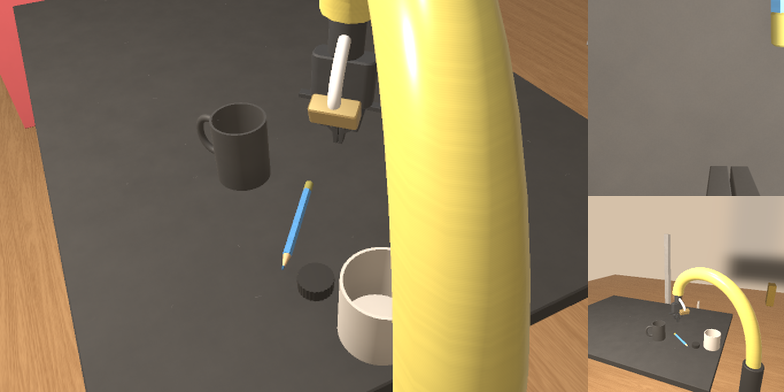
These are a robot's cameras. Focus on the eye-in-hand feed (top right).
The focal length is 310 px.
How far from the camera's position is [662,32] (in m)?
0.139

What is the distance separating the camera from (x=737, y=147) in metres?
0.164

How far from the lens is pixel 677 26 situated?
0.452 ft

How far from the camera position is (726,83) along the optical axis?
14.9cm

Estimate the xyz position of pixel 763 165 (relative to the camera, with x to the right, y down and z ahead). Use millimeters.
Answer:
(42, 36, 169)

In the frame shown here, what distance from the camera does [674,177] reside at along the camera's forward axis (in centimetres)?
17.3

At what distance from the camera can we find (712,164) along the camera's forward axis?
0.554 ft

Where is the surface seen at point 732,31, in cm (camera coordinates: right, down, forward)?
(2.1, -3.0, 13.9)

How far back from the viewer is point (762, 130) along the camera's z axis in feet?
0.524

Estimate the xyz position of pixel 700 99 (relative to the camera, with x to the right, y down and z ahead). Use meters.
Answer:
(0.007, 0.001, 0.153)

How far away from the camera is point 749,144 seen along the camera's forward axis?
0.536 feet

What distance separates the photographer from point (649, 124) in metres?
0.159
